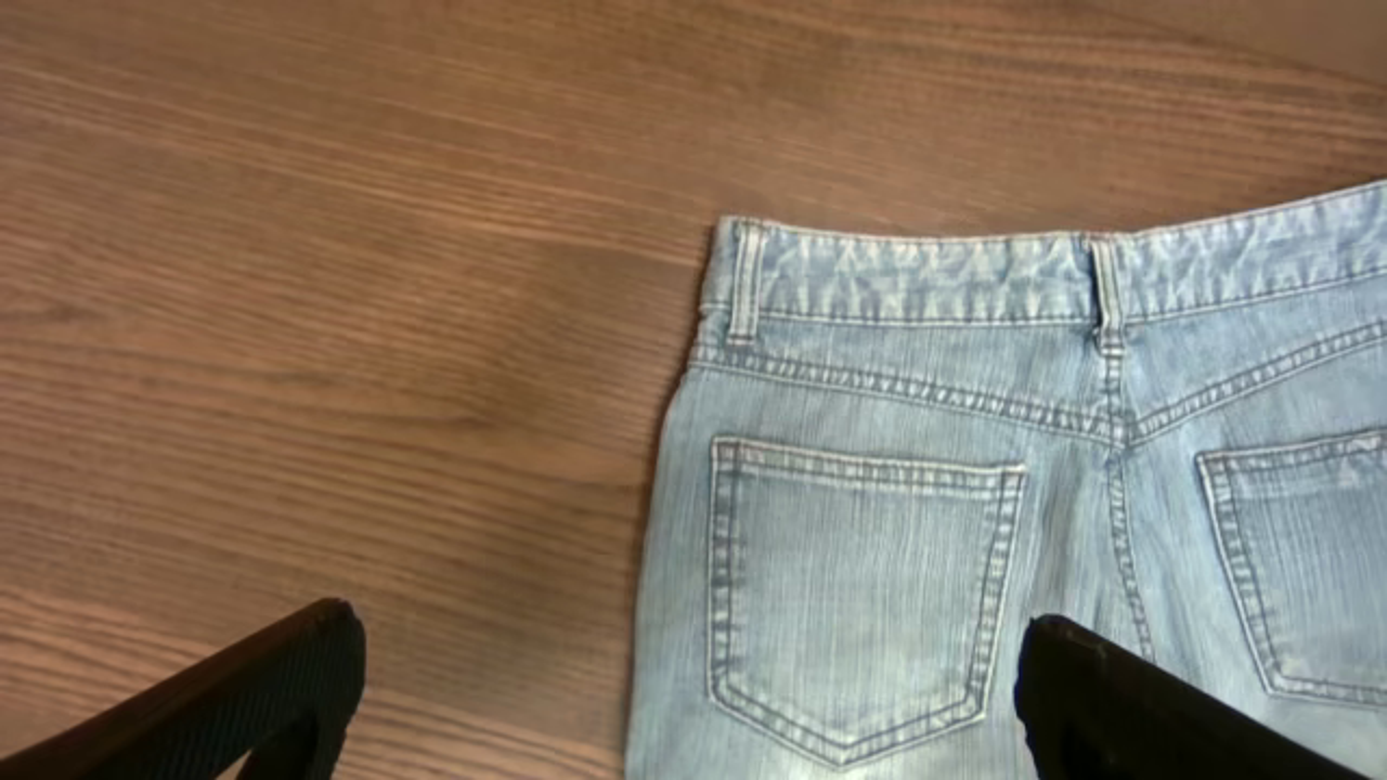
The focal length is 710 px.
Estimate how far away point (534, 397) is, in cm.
30.6
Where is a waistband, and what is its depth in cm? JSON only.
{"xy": [1307, 245], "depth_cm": 31.9}
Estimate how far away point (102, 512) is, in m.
0.298
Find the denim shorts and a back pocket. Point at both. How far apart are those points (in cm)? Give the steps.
Denim shorts: pixel (1008, 430), depth ~ 31.1 cm
Back pocket: pixel (859, 555), depth ~ 30.7 cm
Gap across the image ~ 8.7 cm
Depth gap = 31.1 - 30.7 = 0.4 cm
Straight-line distance = sqrt(gap across the image**2 + depth gap**2) = sqrt(8.7**2 + 0.4**2) = 8.7 cm
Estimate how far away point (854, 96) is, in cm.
31.8
